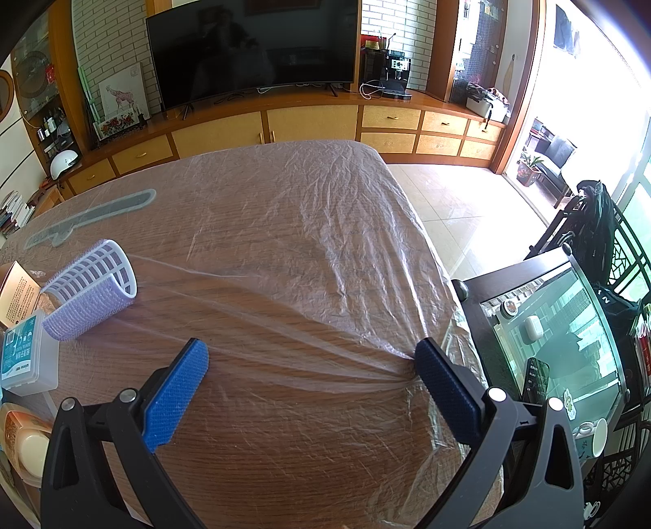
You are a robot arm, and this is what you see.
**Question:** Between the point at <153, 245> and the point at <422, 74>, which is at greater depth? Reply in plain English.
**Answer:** From the camera's viewpoint, the farther of the point at <153, 245> and the point at <422, 74> is the point at <422, 74>.

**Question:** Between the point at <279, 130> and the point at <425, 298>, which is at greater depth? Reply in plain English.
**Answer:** From the camera's viewpoint, the farther of the point at <279, 130> and the point at <425, 298> is the point at <279, 130>.

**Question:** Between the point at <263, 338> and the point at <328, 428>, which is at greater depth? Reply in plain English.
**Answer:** From the camera's viewpoint, the farther of the point at <263, 338> and the point at <328, 428> is the point at <263, 338>.

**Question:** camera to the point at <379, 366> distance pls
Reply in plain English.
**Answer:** Judging by eye, the point at <379, 366> is 10.8 cm from the camera.

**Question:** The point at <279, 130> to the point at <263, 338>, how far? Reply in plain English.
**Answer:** Straight-line distance, the point at <279, 130> to the point at <263, 338>: 150.5 cm.

